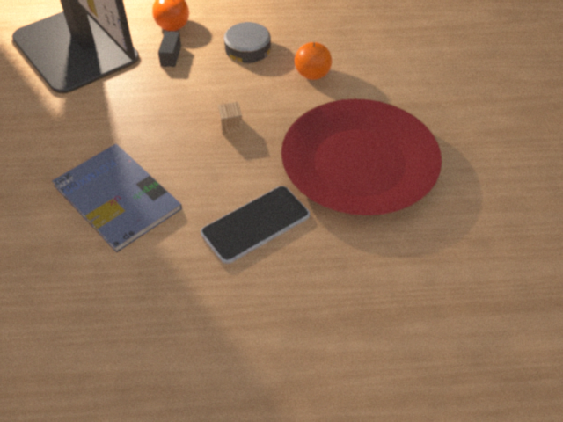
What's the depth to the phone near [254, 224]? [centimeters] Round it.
~94cm.
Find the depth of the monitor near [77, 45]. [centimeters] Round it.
~120cm.
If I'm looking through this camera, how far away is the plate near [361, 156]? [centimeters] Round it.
~103cm.
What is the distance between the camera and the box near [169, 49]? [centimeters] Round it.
~116cm.
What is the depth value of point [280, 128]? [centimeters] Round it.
~108cm.
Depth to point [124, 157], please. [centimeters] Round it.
~102cm.
